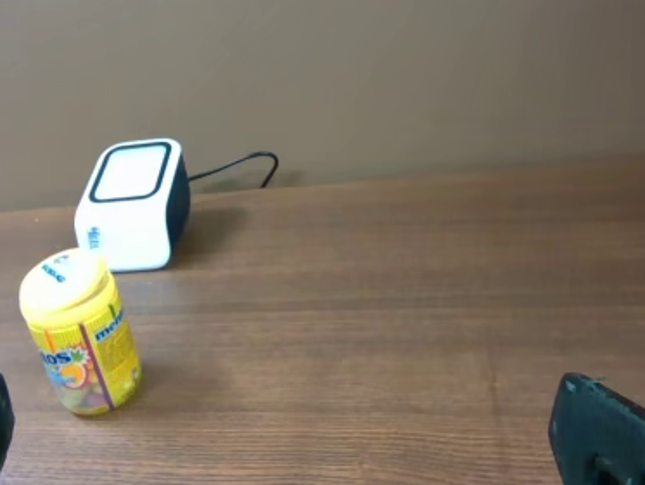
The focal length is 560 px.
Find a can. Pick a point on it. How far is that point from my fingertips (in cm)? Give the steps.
Where the fingertips would meet: pixel (280, 398), depth ≈ 9.5 cm
Can: pixel (70, 300), depth ≈ 32.6 cm
Ahead = object depth - fingertip depth = 32.6 - 9.5 = 23.1 cm
Right of the fingertips ≈ -12.3 cm
Down from the fingertips ≈ 2.8 cm
Total distance = √(ahead² + right² + down²) = √(23.1² + (-12.3)² + 2.8²) = 26.3 cm
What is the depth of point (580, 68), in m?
0.56
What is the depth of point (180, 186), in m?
0.55
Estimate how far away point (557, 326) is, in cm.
36.9
